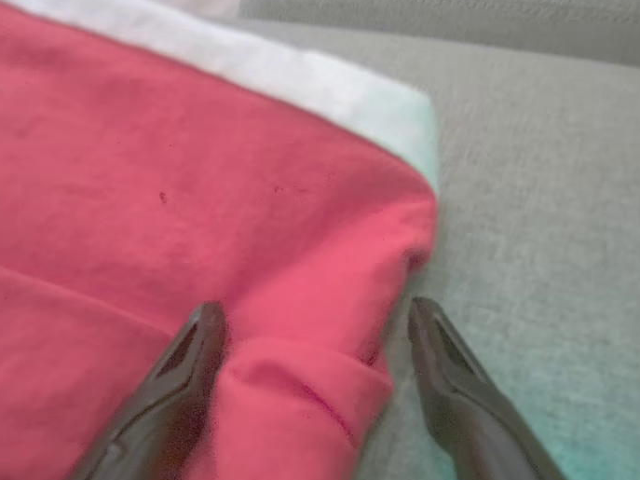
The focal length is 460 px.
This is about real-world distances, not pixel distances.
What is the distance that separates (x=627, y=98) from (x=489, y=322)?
130 millimetres

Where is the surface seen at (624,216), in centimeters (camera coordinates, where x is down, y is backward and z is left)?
(-0.6, -13.2, -8.6)

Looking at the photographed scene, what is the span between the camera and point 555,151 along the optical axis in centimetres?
15.7

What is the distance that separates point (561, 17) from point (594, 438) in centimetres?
34.9

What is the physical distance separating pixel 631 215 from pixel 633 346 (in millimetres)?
46

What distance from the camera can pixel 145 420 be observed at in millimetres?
71

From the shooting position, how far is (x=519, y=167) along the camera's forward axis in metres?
0.15

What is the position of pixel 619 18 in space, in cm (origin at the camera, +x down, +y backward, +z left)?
(-15.6, -33.5, -21.1)

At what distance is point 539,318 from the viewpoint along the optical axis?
0.11m

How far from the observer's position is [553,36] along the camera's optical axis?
1.152ft

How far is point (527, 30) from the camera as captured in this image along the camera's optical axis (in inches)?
14.03

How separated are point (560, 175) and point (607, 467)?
0.09m

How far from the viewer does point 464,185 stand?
146 millimetres

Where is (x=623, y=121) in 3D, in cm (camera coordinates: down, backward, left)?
(-4.2, -16.9, -10.9)

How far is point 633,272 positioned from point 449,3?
1.051 feet

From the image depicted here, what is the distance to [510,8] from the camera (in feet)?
1.18

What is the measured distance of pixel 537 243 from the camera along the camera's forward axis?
4.97 inches
